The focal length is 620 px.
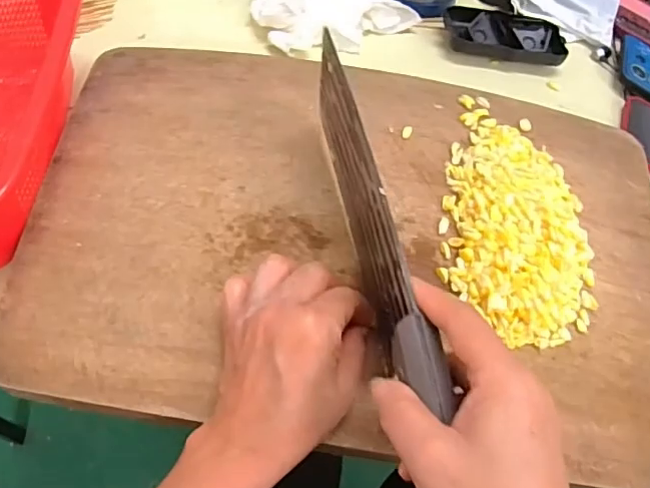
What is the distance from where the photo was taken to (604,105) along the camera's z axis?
1.724ft

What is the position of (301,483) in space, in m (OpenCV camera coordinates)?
(-0.019, 0.218, 0.534)

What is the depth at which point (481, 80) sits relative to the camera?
52.5 cm

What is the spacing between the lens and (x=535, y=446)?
0.705ft

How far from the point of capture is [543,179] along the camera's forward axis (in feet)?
1.374

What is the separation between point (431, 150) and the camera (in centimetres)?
43.8

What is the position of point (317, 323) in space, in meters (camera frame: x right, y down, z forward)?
(-0.004, 0.038, 0.297)

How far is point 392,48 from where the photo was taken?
1.749 ft

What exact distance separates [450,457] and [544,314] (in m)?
0.181

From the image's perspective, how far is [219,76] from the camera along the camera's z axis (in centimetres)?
45.4

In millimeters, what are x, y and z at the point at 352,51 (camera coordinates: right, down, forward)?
(27, -170, 523)

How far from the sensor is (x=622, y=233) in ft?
1.386

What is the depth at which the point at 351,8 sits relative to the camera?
51.8 cm
